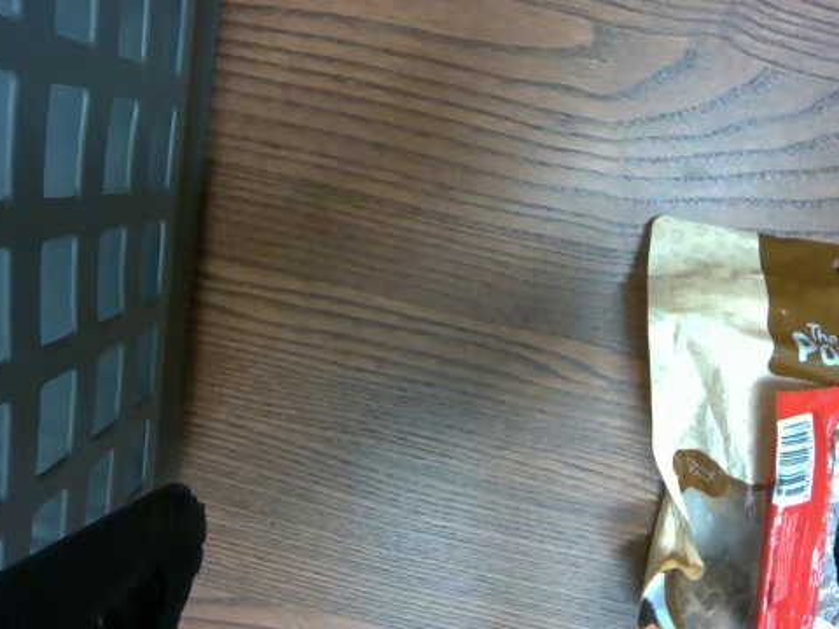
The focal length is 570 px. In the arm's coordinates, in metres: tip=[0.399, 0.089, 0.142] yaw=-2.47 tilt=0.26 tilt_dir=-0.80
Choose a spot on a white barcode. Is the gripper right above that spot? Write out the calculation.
White barcode: pixel (794, 428)
Going straight down, the gripper lands at: (514, 326)
Gap right in the picture ≈ 0.099 m
Gap up in the picture ≈ -0.025 m
Picture right, in the arm's axes = (cos(yaw), sin(yaw)) = (cos(-2.47), sin(-2.47)) = (-0.783, -0.622)
Picture up, in the arm's axes = (-sin(yaw), cos(yaw)) = (0.622, -0.783)
Move = gap right × picture right + gap up × picture up = 0.099 × (-0.783, -0.622) + (-0.025) × (0.622, -0.783) = (-0.093, -0.042) m
Target = tip + move = (0.399, 0.089) + (-0.093, -0.042) = (0.306, 0.047) m
Length of the move = √((-0.093)² + (-0.042)²) = 0.102 m
Lined up (within 0.02 m)? 0.102 ≥ 0.02, so no
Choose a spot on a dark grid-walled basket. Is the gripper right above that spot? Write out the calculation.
Dark grid-walled basket: pixel (79, 76)
Going straight down, the gripper lands at: (514, 326)
Gap right in the picture ≈ -0.106 m
Gap up in the picture ≈ 0.082 m
Picture right, in the arm's axes = (cos(yaw), sin(yaw)) = (cos(-2.47), sin(-2.47)) = (-0.783, -0.622)
Picture up, in the arm's axes = (-sin(yaw), cos(yaw)) = (0.622, -0.783)
Move = gap right × picture right + gap up × picture up = -0.106 × (-0.783, -0.622) + 0.082 × (0.622, -0.783) = (0.134, 0.002) m
Target = tip + move = (0.399, 0.089) + (0.134, 0.002) = (0.533, 0.091) m
Length of the move = √(0.134² + 0.002²) = 0.134 m
Lined up (within 0.02 m)? 0.134 ≥ 0.02, so no
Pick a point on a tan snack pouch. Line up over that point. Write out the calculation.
Tan snack pouch: pixel (782, 313)
Going straight down, the gripper lands at: (514, 326)
Gap right in the picture ≈ 0.101 m
Gap up in the picture ≈ 0.012 m
Picture right, in the arm's axes = (cos(yaw), sin(yaw)) = (cos(-2.47), sin(-2.47)) = (-0.783, -0.622)
Picture up, in the arm's axes = (-sin(yaw), cos(yaw)) = (0.622, -0.783)
Move = gap right × picture right + gap up × picture up = 0.101 × (-0.783, -0.622) + 0.012 × (0.622, -0.783) = (-0.072, -0.072) m
Target = tip + move = (0.399, 0.089) + (-0.072, -0.072) = (0.327, 0.017) m
Length of the move = √((-0.072)² + (-0.072)²) = 0.102 m
Lined up before the move (within 0.02 m)? 0.102 ≥ 0.02, so no
